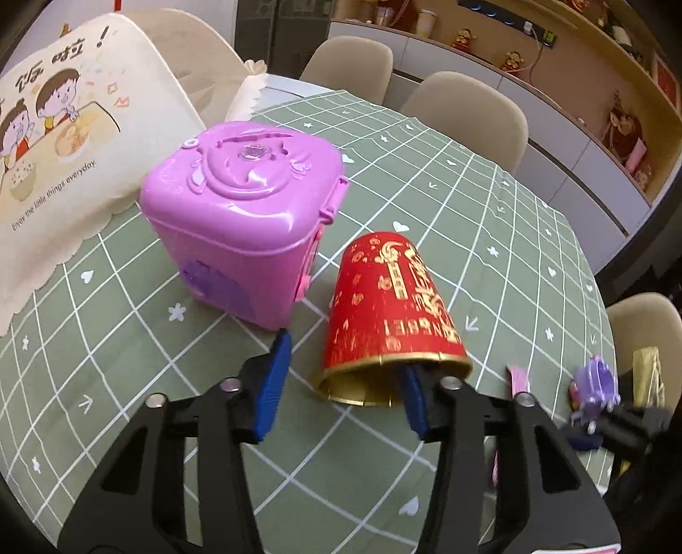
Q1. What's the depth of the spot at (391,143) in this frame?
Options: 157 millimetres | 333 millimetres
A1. 333 millimetres

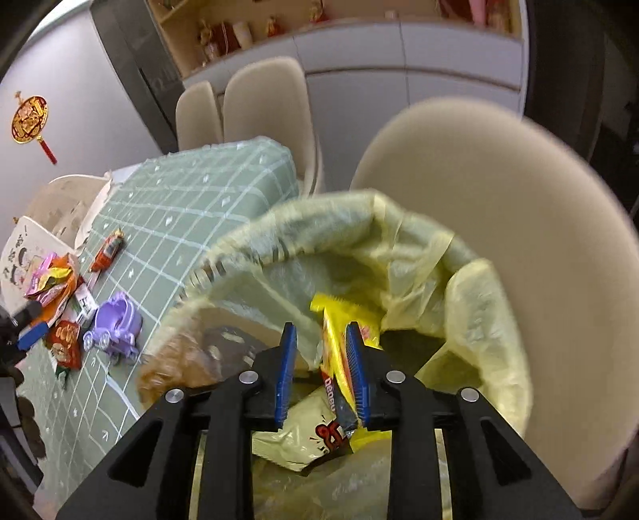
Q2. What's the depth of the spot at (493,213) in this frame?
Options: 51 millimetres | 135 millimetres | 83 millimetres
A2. 135 millimetres

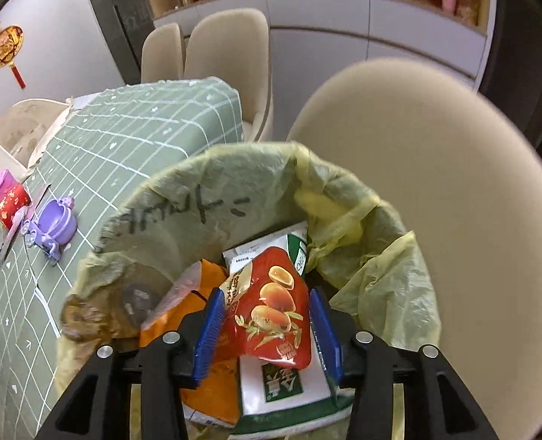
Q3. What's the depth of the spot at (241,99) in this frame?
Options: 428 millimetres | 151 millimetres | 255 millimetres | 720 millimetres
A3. 720 millimetres

